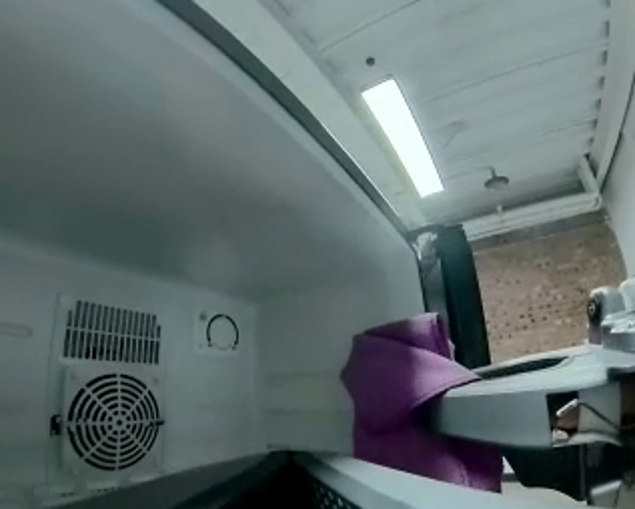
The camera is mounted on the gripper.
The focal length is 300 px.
Input: how far apart the spot at pixel (541, 227) and the spot at pixel (503, 265)
[a] 109.6 cm
[b] 58.1 cm
Output: [b]
Input: I'm trying to tell which is farther from the camera, the spot at pixel (401, 435) or the spot at pixel (539, 393).
[a] the spot at pixel (401, 435)
[b] the spot at pixel (539, 393)
Output: [a]
Input: Where along the depth axis is the spot at pixel (295, 239), counting from the camera?
[a] 39.9 cm
[b] 24.0 cm
[c] 110.0 cm
[d] 66.3 cm
Output: [b]
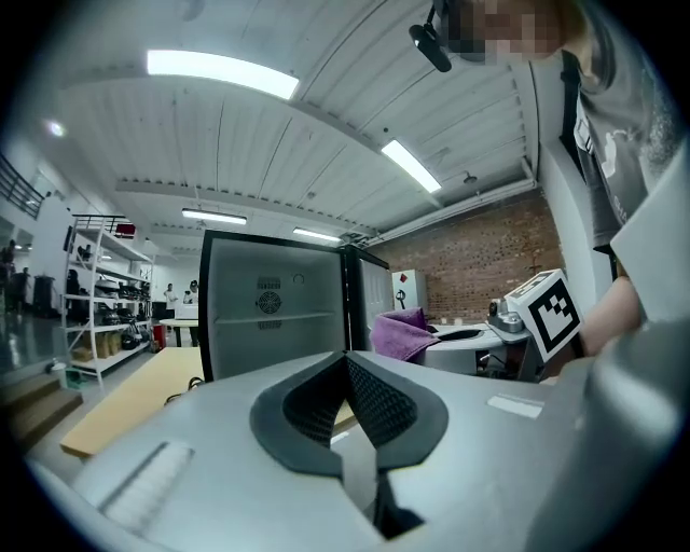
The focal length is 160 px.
Input: how far apart the spot at pixel (490, 222) and the spot at pixel (235, 229)
[a] 70.5 cm
[b] 271.4 cm
[c] 532.5 cm
[d] 138.3 cm
Output: [c]
Input: I'm trying to tell which is farther from the camera, the spot at pixel (402, 134) or the spot at pixel (231, 209).
[a] the spot at pixel (402, 134)
[b] the spot at pixel (231, 209)
Output: [b]
Input: Where along the depth axis is the spot at pixel (292, 300), counting from the camera?
[a] 34.7 cm
[b] 62.5 cm
Output: [b]
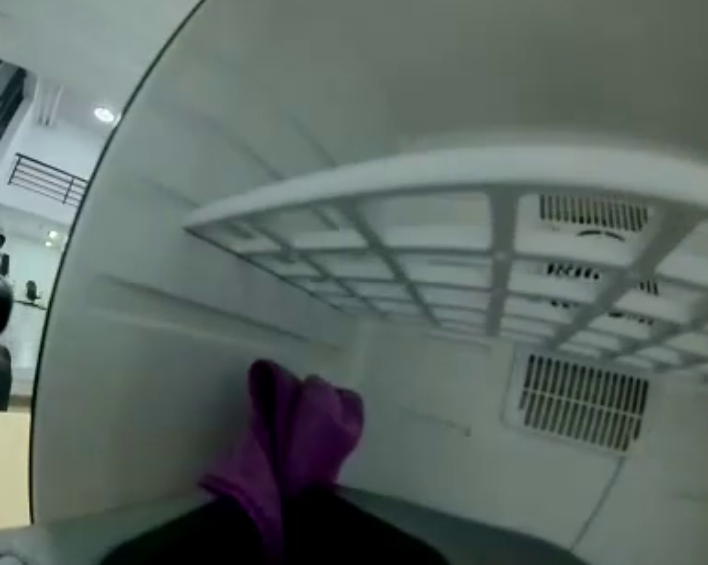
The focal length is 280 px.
Input: how far apart the spot at pixel (439, 116) and the spot at pixel (39, 404)
[a] 21.2 cm
[b] 52.4 cm
[c] 82.4 cm
[d] 33.3 cm
Output: [d]
Input: I'm trying to tell which is farther from the camera, the spot at pixel (204, 217) or the spot at pixel (439, 116).
[a] the spot at pixel (204, 217)
[b] the spot at pixel (439, 116)
Output: [b]
Input: Where along the depth axis is the spot at pixel (314, 461), counting from the camera?
[a] 38.8 cm
[b] 18.2 cm
[c] 8.5 cm
[d] 4.0 cm
Output: [c]
